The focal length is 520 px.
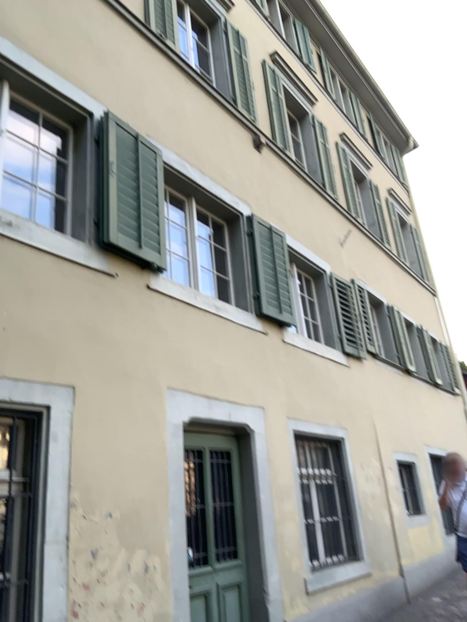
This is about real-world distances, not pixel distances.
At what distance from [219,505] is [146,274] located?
2087 mm

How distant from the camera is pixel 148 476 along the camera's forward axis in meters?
3.69

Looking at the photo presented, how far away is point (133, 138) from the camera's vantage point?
14.9 feet

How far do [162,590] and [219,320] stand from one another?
7.63 ft

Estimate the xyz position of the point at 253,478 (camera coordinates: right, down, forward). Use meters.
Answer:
(0.17, 1.56, 4.81)

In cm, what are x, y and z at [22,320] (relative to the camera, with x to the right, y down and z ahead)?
(-131, 7, 322)

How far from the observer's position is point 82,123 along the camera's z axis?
4.48 meters

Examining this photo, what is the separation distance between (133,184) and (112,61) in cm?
124

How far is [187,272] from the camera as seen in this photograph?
4820 millimetres

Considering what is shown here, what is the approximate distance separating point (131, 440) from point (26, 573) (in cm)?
102

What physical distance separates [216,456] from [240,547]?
80 cm

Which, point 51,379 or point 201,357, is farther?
point 201,357

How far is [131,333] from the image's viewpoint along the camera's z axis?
397cm

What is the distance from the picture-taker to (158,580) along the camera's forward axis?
350 cm

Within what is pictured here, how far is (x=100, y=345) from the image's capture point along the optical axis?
3.68 metres

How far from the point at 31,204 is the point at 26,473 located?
1893 millimetres

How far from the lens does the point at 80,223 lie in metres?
4.02

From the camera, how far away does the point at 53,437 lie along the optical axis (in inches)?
125

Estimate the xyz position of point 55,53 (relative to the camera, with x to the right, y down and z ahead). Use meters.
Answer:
(-1.46, -2.10, 4.28)
